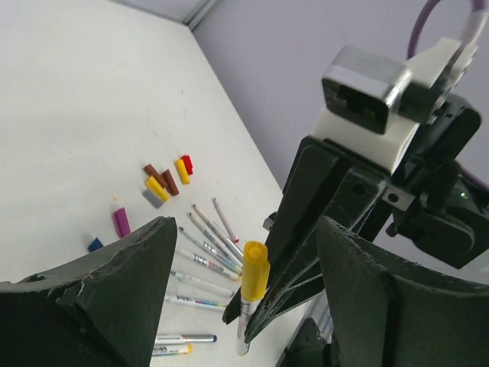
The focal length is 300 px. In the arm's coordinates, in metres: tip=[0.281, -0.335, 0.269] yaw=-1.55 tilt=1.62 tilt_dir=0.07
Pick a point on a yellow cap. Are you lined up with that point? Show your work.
Yellow cap: pixel (255, 255)
Where the gripper would land if lowered vertically: (53, 332)
Error right in the image: about 0.008 m
Error up in the image: about -0.015 m, after correcting for the viewing angle (in raw pixels, the point is above the landing spot)
Image right, in the arm's axes = (cos(yaw), sin(yaw)) = (cos(-1.55), sin(-1.55)) = (0.021, -1.000)
Image up, in the arm's axes = (-sin(yaw), cos(yaw)) = (1.000, 0.021)
Move = error right * image right + error up * image up = 0.008 * (0.021, -1.000) + (-0.015) * (1.000, 0.021) = (-0.015, -0.008) m
New position = tip + move = (0.281, -0.335) + (-0.015, -0.008) = (0.266, -0.343) m
Distance to move = sqrt((-0.015)^2 + (-0.008)^2) = 0.017 m
Lined up (within 0.02 m)? 0.017 < 0.02, so yes
